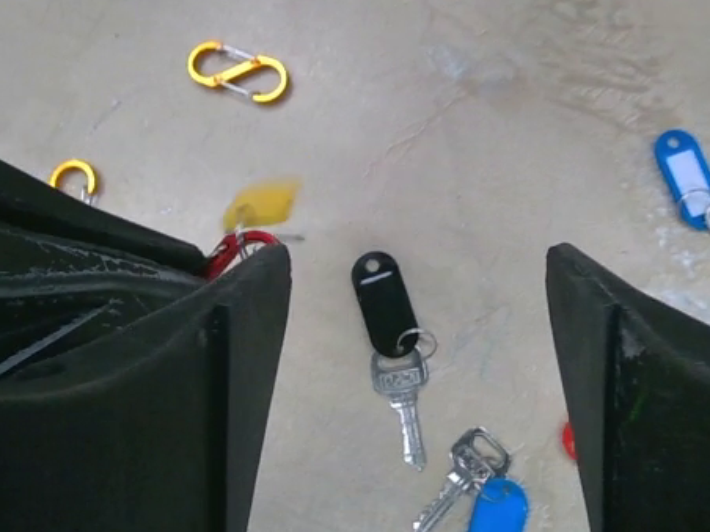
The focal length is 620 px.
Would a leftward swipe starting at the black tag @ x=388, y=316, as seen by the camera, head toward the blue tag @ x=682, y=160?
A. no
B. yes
A
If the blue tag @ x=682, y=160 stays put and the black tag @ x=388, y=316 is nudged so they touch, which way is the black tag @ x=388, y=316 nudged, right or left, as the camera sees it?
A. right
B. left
A
